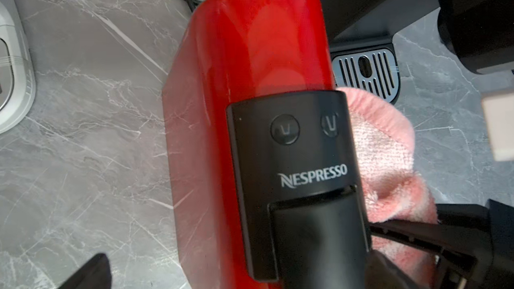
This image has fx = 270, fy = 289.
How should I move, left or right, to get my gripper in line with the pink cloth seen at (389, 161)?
right
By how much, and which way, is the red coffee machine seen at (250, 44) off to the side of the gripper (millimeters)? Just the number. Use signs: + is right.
5
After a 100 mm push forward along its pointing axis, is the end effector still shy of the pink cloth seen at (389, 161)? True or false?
False.
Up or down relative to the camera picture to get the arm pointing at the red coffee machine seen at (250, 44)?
up
